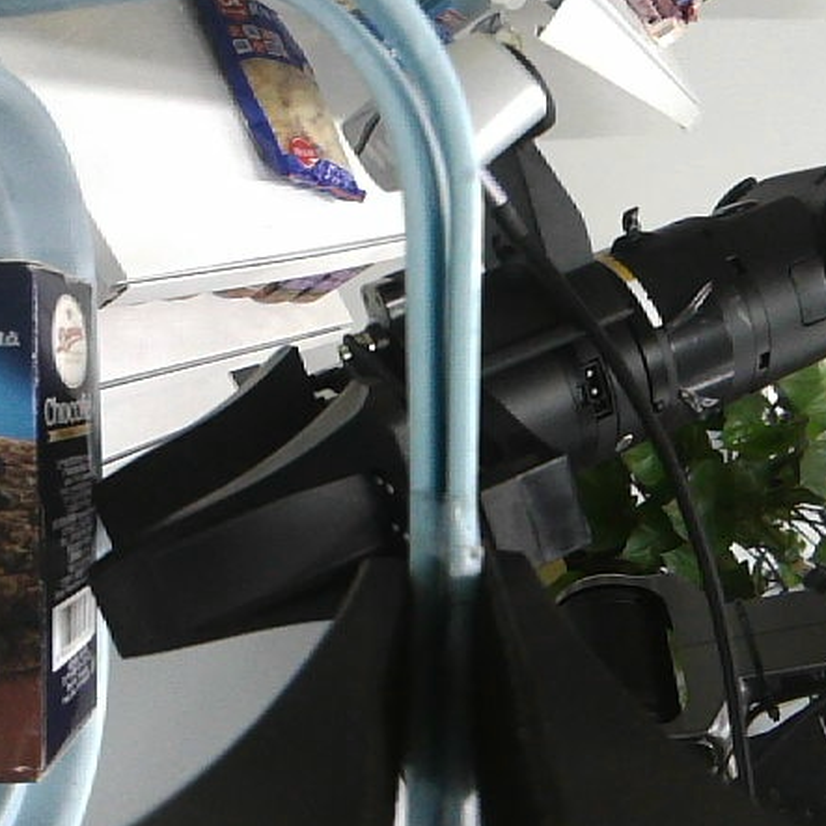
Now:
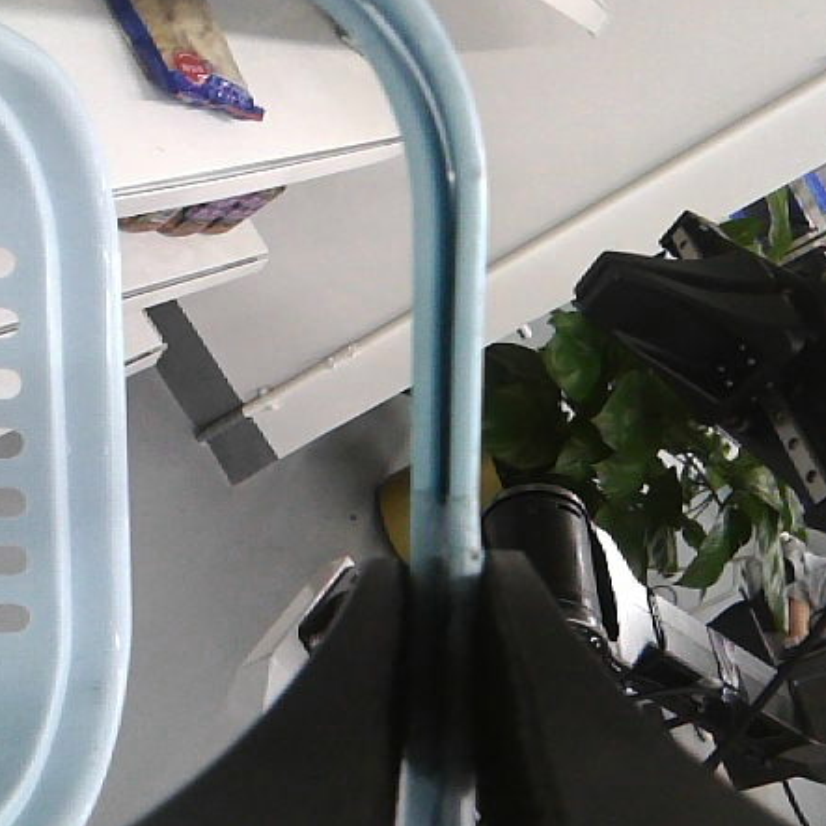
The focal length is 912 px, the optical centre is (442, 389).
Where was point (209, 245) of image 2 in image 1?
[298, 313]
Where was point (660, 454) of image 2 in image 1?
[733, 547]
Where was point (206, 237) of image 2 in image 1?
[295, 306]
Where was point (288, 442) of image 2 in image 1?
hidden
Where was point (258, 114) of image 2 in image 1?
[359, 196]
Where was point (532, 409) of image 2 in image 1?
[600, 490]
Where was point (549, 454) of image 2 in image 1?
[616, 538]
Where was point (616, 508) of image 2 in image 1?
hidden
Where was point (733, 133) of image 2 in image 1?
hidden
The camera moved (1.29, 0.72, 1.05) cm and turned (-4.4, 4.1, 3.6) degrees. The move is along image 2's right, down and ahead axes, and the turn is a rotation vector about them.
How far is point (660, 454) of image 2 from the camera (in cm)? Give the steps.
In image 1: (733, 547)
Lens distortion: small
With the camera's turn undone = (733, 547) rotated by (4.4, -4.1, -3.6) degrees = (667, 457)
Shift in x = 667 − 660 = 7 px, too small to triangulate
Depth by eye ≈ 182.8 cm
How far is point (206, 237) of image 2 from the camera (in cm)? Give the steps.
In image 1: (295, 306)
Lens distortion: small
With the camera's turn undone = (295, 306) rotated by (4.4, -4.1, -3.6) degrees = (218, 245)
Shift in x = 218 − 206 = 12 px
Pixels from centre = 218 − 442 = -224 px
Depth = (focal length × move right − pixels from centre × move ahead) / shift = (912 × 1.29 − (-224) × 1.05) / 12 = (1176.48 − (-235.2)) / 12 = 1411.68 / 12 = 117.6 cm
